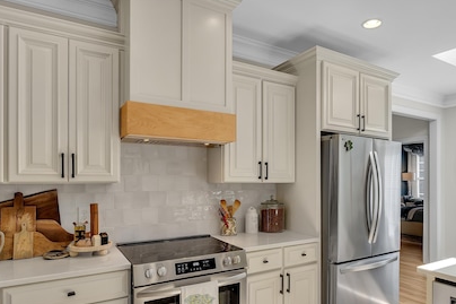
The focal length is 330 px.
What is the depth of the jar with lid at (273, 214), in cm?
300.6
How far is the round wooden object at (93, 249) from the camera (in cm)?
208.8
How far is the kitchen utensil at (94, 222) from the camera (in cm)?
223.2
